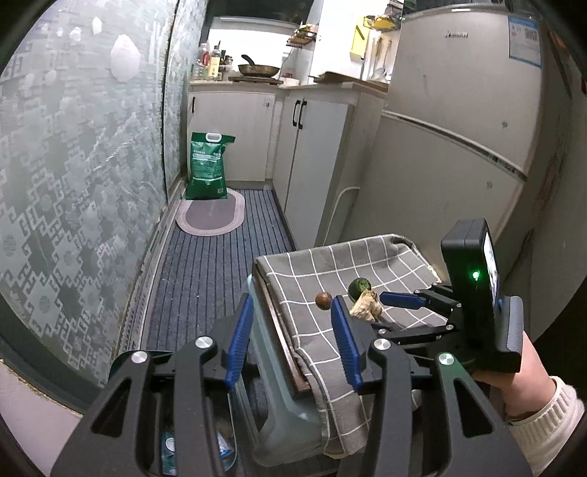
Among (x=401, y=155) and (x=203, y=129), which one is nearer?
(x=401, y=155)

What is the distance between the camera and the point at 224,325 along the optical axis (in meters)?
0.093

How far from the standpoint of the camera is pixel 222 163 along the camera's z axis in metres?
1.291

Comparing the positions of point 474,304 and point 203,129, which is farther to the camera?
point 203,129

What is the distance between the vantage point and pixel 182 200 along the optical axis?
4.019 ft

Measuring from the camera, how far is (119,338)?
42.4cm

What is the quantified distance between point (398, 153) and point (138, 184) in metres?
0.770

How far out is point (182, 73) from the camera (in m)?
0.931

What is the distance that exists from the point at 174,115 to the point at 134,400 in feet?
4.516

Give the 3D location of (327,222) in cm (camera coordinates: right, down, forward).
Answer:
(11.5, -6.7, 71.4)

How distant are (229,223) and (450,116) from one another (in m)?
1.078

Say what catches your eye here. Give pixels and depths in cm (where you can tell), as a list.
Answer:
- nut [324, 299]: 26.1 cm
- white sleeve [543, 410]
- oval mat [211, 217]: 118.4 cm
- fridge [459, 109]: 25.5 cm
- green bag [208, 167]: 124.1 cm
- patterned glass door [73, 183]

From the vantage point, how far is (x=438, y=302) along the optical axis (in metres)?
0.187

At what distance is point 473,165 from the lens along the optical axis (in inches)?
10.03

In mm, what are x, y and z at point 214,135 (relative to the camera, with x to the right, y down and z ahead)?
(-470, -662, 1215)

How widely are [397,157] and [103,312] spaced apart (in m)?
0.771

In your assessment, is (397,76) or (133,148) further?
(133,148)

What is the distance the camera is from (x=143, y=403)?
4.5 cm
